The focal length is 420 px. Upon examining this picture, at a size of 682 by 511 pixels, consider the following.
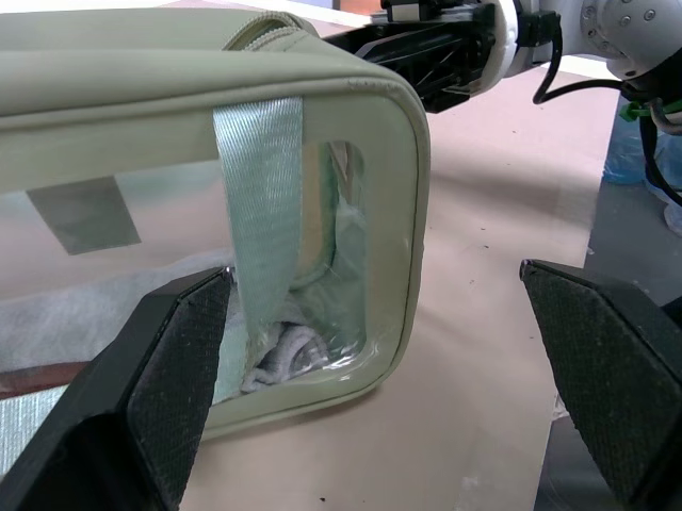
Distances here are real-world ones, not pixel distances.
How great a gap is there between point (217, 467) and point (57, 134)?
5.93 inches

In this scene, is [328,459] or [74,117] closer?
[74,117]

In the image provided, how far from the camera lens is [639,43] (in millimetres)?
248

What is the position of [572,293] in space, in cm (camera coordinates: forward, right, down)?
(8.2, 4.5, 0.7)

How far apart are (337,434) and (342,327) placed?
5.0cm

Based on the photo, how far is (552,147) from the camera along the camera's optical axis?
0.417 metres

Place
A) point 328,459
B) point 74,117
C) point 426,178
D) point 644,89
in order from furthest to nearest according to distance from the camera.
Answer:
1. point 644,89
2. point 328,459
3. point 426,178
4. point 74,117

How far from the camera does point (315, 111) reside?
0.380 feet

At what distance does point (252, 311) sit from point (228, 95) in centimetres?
6.8

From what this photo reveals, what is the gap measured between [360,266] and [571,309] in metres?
0.097

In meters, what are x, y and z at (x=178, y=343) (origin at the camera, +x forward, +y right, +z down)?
(0.072, -0.028, 0.015)

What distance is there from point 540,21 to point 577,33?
42 mm

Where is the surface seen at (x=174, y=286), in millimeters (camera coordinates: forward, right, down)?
(86, -34, 6)

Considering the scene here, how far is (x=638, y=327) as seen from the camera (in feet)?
0.218

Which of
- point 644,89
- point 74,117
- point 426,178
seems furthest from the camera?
point 644,89

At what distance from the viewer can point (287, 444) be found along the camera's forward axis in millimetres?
193

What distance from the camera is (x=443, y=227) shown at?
31.5 cm

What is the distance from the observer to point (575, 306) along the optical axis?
0.264 ft

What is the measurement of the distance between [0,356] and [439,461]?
21.9 centimetres

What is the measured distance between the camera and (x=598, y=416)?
2.89 inches

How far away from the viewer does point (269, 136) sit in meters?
0.113

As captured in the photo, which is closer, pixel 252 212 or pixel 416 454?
pixel 252 212

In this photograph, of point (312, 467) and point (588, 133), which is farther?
point (588, 133)
